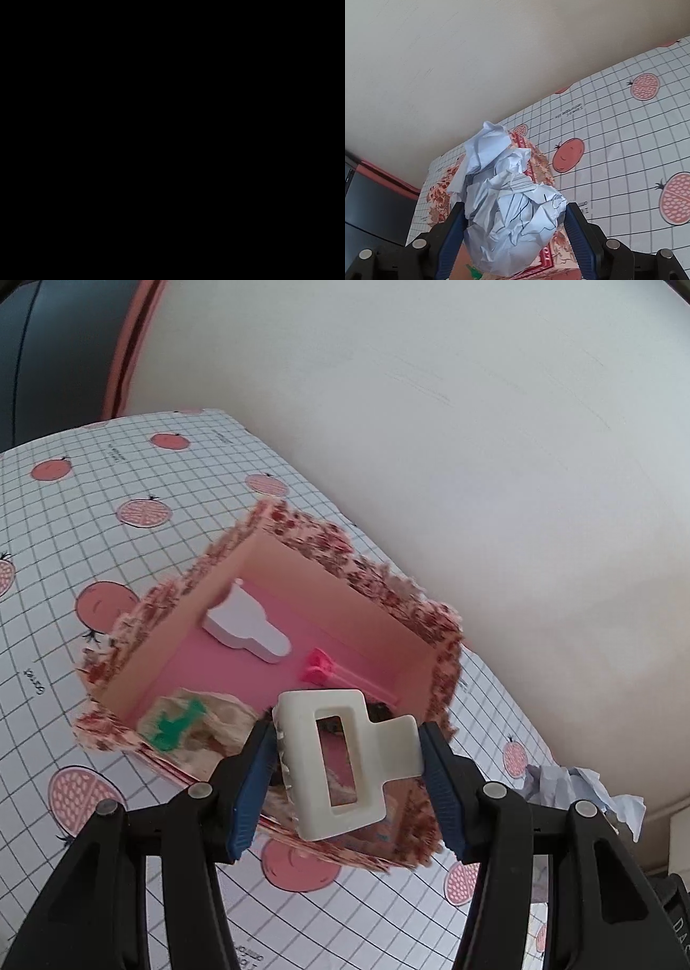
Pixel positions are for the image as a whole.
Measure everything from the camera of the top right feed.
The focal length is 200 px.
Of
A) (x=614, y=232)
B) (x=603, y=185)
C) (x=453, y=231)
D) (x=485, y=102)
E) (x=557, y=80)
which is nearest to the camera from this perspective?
(x=453, y=231)

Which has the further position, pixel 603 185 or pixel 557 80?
pixel 557 80

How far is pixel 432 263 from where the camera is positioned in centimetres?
5.9

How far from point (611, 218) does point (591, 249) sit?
0.20 m

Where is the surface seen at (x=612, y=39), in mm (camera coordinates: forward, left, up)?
(384, -228, 245)

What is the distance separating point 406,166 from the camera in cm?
97.0

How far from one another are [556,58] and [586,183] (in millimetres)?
326

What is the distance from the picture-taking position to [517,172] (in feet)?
0.33

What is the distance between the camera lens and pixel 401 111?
648mm

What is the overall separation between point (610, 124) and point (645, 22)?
0.28 metres

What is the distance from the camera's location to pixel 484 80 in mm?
541

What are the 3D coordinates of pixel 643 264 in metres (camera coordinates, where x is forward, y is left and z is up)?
(0.055, -0.051, -0.049)

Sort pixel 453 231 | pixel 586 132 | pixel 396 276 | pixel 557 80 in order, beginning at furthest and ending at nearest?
1. pixel 557 80
2. pixel 586 132
3. pixel 453 231
4. pixel 396 276

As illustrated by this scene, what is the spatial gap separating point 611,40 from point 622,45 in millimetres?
30

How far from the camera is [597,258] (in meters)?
0.06

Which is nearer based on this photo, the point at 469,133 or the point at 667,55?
the point at 667,55

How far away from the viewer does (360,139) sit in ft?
2.65

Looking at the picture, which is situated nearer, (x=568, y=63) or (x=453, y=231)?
(x=453, y=231)

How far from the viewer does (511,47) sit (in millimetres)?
456

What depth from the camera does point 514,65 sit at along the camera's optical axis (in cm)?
49.5

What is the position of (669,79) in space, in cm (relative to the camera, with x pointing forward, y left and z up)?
(26.4, -27.7, 11.7)

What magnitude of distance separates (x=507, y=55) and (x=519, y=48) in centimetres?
3.8

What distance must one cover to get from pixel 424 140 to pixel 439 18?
20.84 inches
